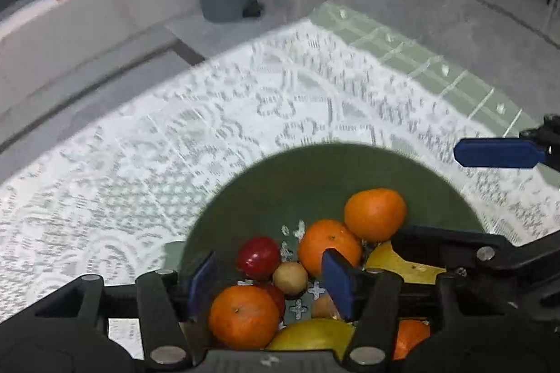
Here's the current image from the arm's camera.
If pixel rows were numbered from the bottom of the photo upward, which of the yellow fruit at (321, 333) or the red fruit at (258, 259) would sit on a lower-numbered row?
the yellow fruit
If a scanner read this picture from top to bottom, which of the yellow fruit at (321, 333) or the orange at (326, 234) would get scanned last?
the yellow fruit
